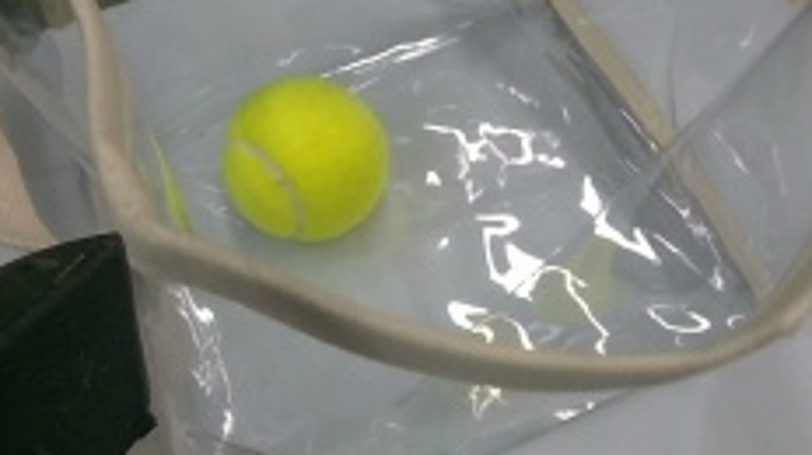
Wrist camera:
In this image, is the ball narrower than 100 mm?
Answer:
yes
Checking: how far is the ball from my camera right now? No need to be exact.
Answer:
approximately 297 mm
